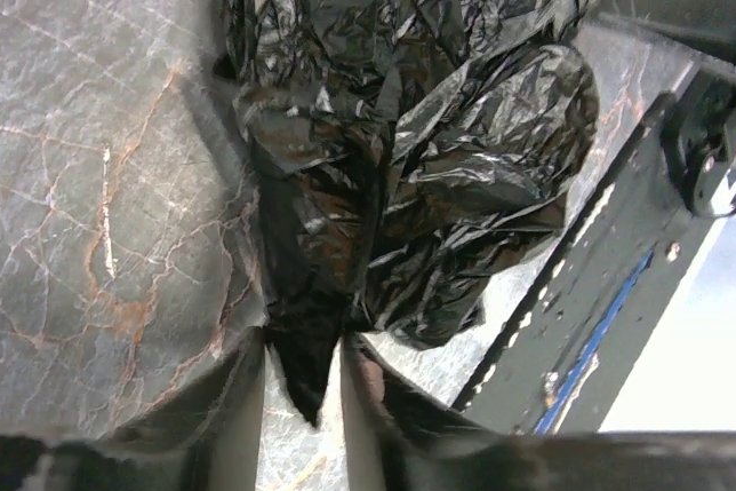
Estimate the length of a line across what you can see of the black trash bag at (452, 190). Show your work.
Physical span: about 8.7 cm
Opposite edges: (260, 213), (569, 177)
Span in pixels = sqrt((569 - 260)^2 + (213 - 177)^2) = 311 px
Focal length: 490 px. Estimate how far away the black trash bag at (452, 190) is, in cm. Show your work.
Distance = focal length * physical span / span in pixels = 490 * 8.7 / 311 = 13.7 cm
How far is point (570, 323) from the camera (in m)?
0.260
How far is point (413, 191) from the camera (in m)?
0.129
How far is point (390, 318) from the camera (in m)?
0.145
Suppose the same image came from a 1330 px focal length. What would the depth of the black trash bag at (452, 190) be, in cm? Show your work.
Distance = focal length * physical span / span in pixels = 1330 * 8.7 / 311 = 37.2 cm
